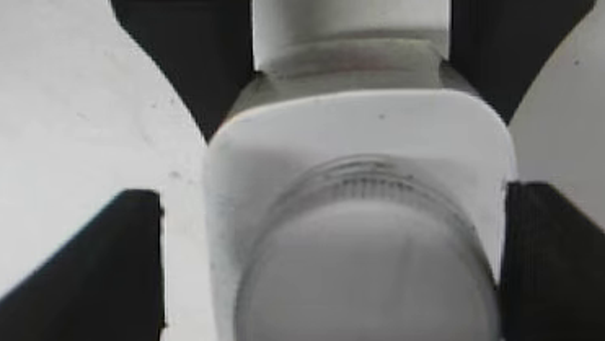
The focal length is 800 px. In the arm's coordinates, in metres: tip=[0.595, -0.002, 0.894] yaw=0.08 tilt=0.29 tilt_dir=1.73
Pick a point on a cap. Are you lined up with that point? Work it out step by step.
Cap: at (367, 323)
Going straight down, the gripper lands at: (333, 246)
Offset right in the picture ≈ 0.004 m
Offset up in the picture ≈ -0.008 m
Picture right, in the arm's axes = (cos(yaw), sin(yaw)) = (cos(0.08), sin(0.08)) = (0.997, 0.080)
Picture up, in the arm's axes = (-sin(yaw), cos(yaw)) = (-0.080, 0.997)
Move = offset right * picture right + offset up * picture up = 0.004 * (0.997, 0.080) + (-0.008) * (-0.080, 0.997) = (0.005, -0.008) m
New position = tip + move = (0.595, -0.002) + (0.005, -0.008) = (0.600, -0.010) m
Length of the move = sqrt(0.005^2 + (-0.008)^2) = 0.009 m
Lined up (within 0.02 m)? 0.009 < 0.02, so yes
